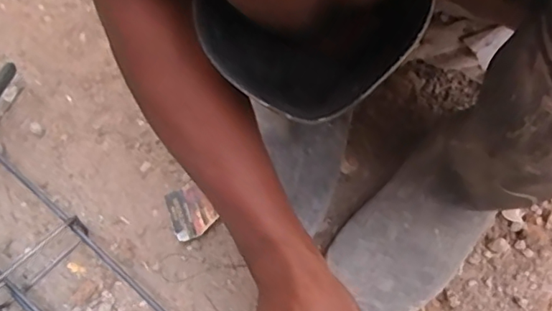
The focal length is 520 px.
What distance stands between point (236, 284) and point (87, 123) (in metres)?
0.26

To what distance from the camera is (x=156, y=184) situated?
1.918ft

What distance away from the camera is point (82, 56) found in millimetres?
650

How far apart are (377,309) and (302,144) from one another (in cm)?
18.1

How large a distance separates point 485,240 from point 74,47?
1.736 ft

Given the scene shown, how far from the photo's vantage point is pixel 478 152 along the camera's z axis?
34.7 centimetres

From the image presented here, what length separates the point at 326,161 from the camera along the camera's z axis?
529 mm

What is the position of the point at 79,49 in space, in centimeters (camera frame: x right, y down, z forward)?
(-23.8, -12.3, 65.4)

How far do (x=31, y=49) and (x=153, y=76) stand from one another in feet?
1.25

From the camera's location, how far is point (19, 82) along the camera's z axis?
63.3 cm

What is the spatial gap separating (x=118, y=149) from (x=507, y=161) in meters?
0.43

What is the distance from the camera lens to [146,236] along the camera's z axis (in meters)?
0.56

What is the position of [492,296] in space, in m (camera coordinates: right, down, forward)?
(0.223, 0.146, 0.511)

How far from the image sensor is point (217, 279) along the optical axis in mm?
535

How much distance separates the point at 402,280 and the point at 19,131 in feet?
1.52

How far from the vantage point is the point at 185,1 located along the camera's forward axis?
0.34 metres

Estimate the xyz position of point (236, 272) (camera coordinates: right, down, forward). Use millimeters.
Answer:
(-41, 126, 538)

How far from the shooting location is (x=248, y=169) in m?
0.38
